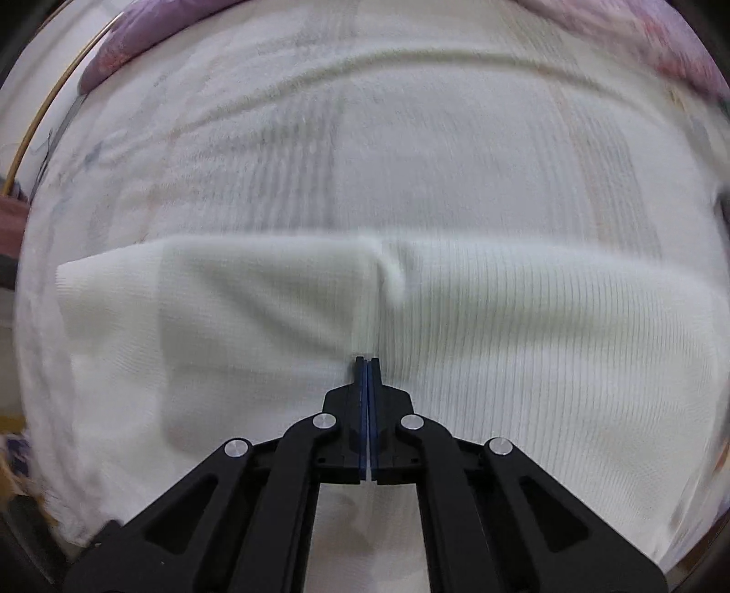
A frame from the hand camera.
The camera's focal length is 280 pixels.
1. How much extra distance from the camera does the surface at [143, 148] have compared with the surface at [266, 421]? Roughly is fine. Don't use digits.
Two inches
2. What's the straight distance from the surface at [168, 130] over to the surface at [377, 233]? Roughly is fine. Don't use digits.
Nine inches
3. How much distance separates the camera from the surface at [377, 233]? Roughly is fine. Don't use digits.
Five inches
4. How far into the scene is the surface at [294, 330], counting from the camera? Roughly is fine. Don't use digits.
Five inches
